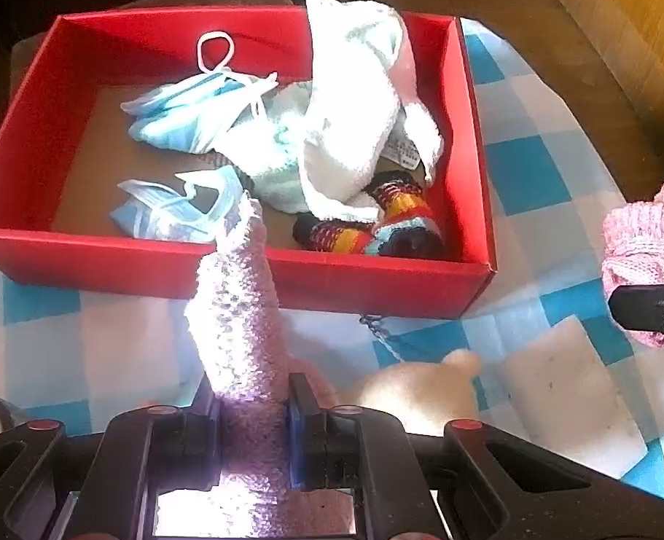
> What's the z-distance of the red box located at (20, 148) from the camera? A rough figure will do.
290 mm.
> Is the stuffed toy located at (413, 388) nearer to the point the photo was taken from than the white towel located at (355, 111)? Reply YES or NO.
YES.
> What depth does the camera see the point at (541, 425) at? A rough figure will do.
272 mm.
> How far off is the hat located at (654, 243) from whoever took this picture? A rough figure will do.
191 mm.
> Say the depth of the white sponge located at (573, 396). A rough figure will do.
276 mm.
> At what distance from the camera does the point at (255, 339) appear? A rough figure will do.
124 mm.
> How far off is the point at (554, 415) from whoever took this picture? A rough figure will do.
272 mm.
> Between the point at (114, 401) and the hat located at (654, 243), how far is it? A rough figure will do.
279 mm.
